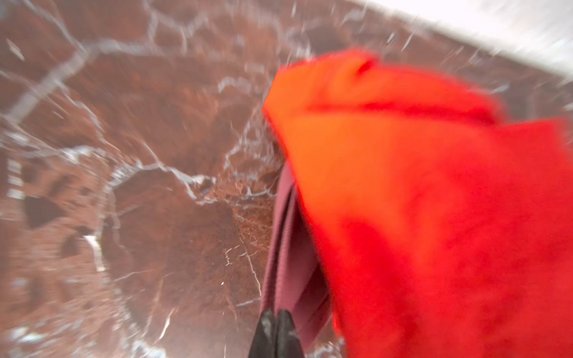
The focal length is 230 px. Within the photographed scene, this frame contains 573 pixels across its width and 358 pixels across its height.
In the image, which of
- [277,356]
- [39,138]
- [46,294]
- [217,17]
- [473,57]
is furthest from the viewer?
[473,57]

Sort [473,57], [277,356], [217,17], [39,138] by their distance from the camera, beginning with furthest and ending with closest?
[473,57] > [217,17] > [39,138] > [277,356]

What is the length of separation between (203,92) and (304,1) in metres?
0.14

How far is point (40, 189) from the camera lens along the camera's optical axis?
0.16 meters

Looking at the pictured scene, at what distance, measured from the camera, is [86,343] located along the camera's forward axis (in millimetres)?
146

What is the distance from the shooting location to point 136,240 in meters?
0.17

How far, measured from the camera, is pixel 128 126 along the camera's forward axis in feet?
0.60

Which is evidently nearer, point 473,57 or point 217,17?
point 217,17

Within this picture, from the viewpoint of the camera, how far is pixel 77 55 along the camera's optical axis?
0.614ft

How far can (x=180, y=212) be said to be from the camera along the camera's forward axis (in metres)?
0.18

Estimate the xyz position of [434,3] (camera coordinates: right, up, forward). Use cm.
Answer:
(16.6, 18.4, 27.8)

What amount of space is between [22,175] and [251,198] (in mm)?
172

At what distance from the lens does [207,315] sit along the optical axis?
0.16 m

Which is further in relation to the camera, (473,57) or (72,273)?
(473,57)

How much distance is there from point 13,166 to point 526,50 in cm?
51.8

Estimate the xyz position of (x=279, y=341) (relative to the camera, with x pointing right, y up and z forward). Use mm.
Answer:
(-3, -50, 73)

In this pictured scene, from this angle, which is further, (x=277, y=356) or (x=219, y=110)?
(x=219, y=110)

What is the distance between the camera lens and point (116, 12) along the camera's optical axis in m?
0.20

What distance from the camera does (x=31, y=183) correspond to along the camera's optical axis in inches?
6.31

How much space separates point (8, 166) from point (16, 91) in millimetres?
57

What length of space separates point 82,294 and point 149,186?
84mm

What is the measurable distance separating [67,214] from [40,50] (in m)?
0.13

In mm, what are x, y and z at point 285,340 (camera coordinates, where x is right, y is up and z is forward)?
(0, -49, 73)
